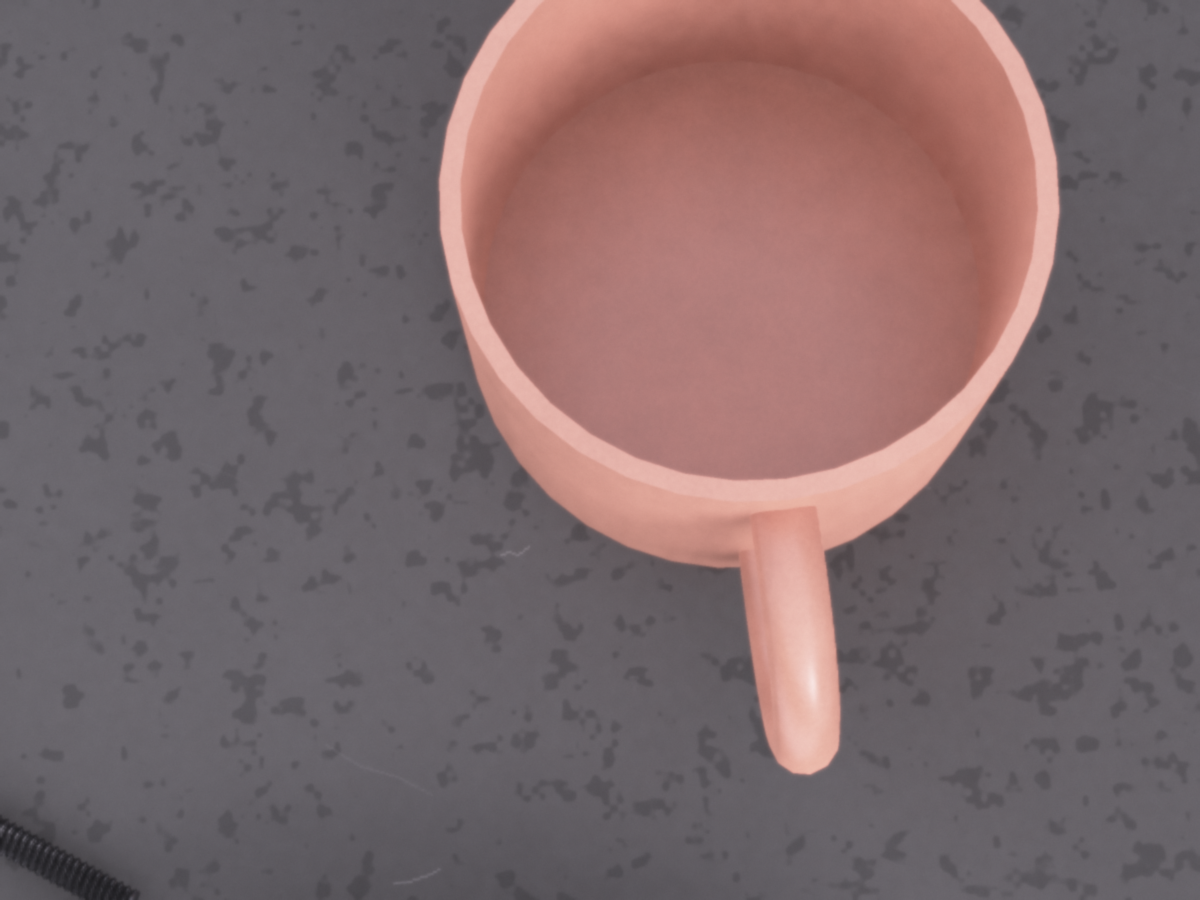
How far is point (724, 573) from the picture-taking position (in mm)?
503

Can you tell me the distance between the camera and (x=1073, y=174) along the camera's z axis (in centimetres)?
51.3

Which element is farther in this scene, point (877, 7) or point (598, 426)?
point (598, 426)

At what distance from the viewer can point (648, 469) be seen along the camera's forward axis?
42.8cm

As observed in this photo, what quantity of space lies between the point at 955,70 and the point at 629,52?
60mm

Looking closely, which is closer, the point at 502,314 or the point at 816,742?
the point at 816,742

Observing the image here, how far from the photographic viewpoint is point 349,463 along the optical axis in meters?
0.507

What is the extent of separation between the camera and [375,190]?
514mm

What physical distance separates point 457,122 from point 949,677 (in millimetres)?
131

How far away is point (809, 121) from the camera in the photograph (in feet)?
1.676

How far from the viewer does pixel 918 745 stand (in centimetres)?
49.8

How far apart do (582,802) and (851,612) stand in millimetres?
54

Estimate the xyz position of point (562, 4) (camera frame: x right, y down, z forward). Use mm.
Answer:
(-6, -66, 448)

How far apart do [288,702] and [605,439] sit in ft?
0.222

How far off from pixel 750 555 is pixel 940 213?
0.071 m

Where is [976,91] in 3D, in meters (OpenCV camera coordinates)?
(0.057, -0.054, 0.458)

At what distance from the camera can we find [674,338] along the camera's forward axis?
0.505m

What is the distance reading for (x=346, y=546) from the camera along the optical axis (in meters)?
0.504

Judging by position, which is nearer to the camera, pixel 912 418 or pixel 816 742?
pixel 816 742

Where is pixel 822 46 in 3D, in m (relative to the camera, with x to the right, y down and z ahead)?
(0.036, -0.066, 0.495)

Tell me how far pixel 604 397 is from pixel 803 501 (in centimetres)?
7.8
